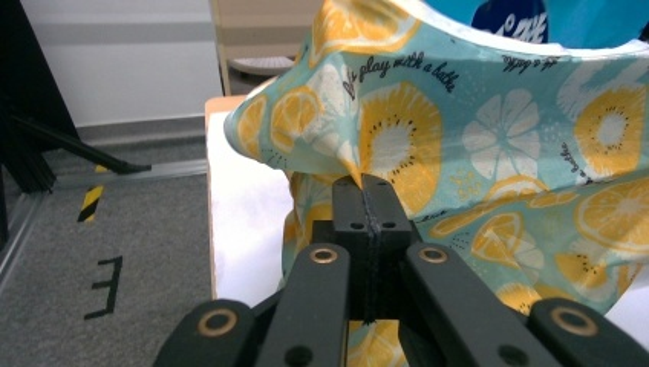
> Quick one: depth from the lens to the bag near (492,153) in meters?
0.146 metres
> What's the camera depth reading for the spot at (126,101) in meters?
1.406 metres
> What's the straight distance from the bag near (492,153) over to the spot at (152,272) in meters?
1.060 metres
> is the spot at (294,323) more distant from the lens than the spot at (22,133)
no
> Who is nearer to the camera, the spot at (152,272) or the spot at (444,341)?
the spot at (444,341)
